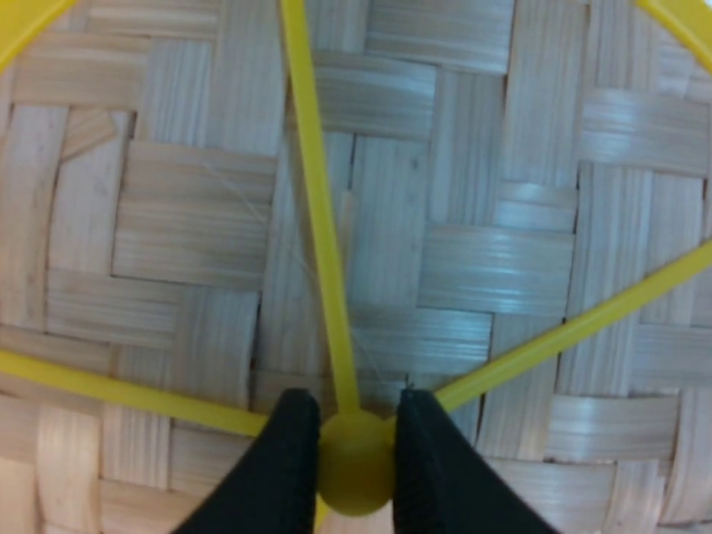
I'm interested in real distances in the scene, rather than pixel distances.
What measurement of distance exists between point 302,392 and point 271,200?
3.7cm

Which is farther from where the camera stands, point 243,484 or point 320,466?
point 320,466

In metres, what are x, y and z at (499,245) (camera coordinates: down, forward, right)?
(-0.004, 0.127, 0.027)

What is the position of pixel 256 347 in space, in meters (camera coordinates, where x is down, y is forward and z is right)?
(0.015, 0.127, -0.019)

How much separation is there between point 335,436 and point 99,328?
0.051 metres

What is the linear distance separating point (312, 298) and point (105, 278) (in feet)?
0.130

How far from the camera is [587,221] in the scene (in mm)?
127

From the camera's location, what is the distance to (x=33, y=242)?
0.416ft

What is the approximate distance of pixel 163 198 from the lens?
0.419 ft

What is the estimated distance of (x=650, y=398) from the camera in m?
0.127

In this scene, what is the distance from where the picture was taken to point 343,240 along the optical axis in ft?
0.419

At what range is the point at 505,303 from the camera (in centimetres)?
12.6

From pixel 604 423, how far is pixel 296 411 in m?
0.060

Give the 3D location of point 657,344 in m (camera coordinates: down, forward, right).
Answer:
(0.015, 0.128, 0.057)

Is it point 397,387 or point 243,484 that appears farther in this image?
point 397,387

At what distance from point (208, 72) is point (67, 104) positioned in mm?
28

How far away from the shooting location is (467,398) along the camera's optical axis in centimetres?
12.4

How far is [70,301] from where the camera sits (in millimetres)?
127

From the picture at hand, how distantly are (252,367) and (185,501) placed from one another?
1.10 inches

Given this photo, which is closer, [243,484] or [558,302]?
[243,484]

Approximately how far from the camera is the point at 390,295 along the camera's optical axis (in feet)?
0.417
